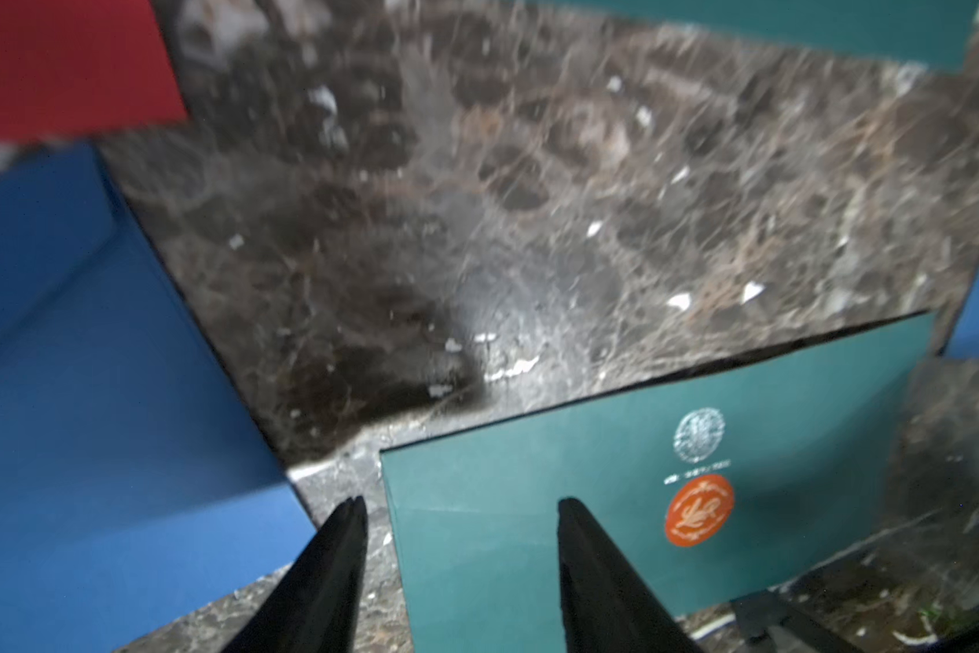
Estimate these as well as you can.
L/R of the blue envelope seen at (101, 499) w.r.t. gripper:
left
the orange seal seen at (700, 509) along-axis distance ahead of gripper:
3.7 cm
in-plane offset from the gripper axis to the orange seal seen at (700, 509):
right 9.6 cm, then down 4.9 cm
